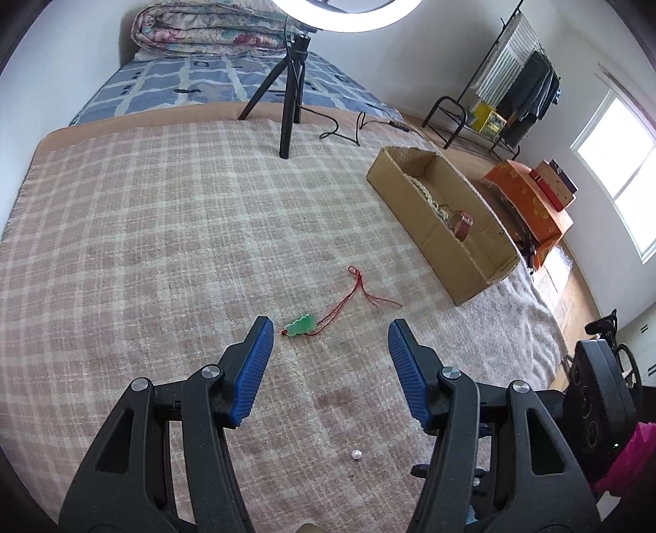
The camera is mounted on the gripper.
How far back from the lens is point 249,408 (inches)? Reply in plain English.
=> Somewhere near 2.9 inches.
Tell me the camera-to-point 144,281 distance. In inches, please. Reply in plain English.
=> Depth: 7.6 inches.
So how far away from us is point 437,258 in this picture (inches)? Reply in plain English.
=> About 12.7 inches.
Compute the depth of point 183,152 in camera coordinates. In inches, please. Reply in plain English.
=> Around 11.9 inches.
